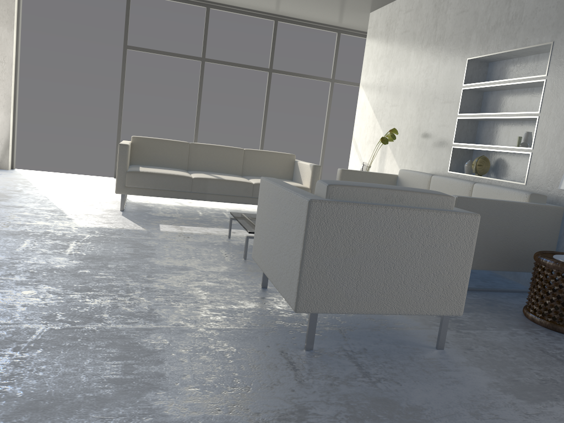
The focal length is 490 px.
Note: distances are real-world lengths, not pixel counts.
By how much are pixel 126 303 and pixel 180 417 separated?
0.91 m

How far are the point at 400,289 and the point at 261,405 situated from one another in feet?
2.50

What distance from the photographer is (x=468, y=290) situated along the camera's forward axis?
307 centimetres

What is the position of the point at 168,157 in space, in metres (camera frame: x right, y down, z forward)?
(-1.14, -0.55, 4.92)

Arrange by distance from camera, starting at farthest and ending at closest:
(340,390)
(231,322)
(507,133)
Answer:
(507,133), (231,322), (340,390)

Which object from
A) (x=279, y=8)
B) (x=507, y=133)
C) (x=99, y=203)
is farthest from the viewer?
(x=279, y=8)

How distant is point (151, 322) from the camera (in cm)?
199

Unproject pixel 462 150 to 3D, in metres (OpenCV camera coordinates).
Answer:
(1.60, -0.54, 4.33)

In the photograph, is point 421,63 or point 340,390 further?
point 421,63

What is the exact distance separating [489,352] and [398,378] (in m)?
0.60

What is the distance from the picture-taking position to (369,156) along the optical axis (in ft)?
19.3

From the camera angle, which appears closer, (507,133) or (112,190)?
(507,133)

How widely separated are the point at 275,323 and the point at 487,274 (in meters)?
2.12

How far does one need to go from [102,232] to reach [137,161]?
1.55 meters

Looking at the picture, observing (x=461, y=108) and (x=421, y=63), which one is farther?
(x=421, y=63)

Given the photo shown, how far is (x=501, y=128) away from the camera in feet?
13.3

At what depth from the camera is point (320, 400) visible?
1546mm

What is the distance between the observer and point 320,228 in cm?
181

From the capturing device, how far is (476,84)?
13.3 ft

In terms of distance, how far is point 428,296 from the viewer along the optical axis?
199cm

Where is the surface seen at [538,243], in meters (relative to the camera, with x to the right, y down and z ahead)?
(1.62, 0.20, 3.08)

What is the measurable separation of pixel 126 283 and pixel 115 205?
2346 millimetres

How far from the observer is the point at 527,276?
3383 millimetres
